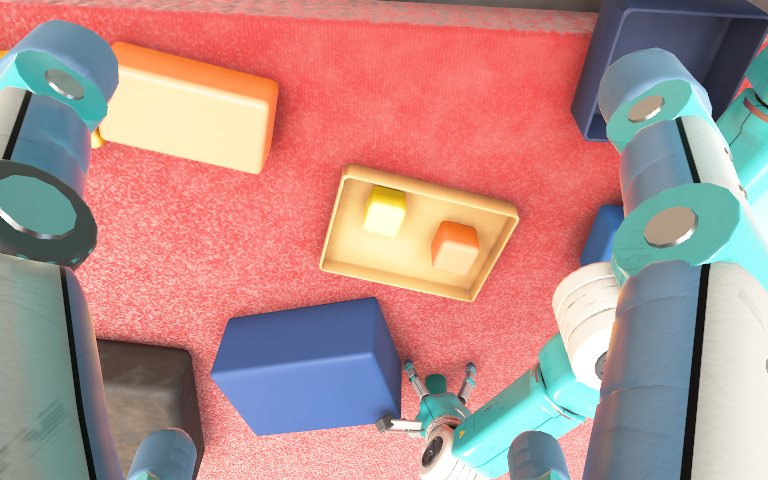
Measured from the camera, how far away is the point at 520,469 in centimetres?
14.1

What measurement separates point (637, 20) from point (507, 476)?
37.24 inches

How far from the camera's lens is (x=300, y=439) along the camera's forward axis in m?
1.059

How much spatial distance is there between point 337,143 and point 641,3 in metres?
0.331

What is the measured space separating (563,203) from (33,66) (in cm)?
64.6

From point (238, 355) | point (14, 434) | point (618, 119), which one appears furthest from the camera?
point (238, 355)

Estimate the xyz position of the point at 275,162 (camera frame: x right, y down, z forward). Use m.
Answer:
(-0.130, -0.093, 0.636)

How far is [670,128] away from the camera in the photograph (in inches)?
2.97

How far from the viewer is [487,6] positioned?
588mm

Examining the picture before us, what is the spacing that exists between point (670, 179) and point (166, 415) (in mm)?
894

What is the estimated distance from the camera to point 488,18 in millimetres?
551

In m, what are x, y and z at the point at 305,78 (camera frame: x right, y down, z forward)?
(-0.084, -0.172, 0.565)

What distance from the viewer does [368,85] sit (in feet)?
1.864

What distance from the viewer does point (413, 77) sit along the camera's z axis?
56.1 centimetres

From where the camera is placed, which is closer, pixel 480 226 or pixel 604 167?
pixel 604 167

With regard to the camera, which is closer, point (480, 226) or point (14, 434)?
point (14, 434)

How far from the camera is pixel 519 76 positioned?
1.824 feet

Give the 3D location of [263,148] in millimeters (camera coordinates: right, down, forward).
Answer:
(-127, -96, 558)

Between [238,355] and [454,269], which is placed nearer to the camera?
[454,269]

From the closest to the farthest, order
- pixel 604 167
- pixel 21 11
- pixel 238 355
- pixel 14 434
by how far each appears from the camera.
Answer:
1. pixel 14 434
2. pixel 21 11
3. pixel 604 167
4. pixel 238 355

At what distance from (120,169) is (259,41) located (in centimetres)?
25.2

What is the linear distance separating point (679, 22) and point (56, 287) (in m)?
0.595

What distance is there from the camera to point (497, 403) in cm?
60.0
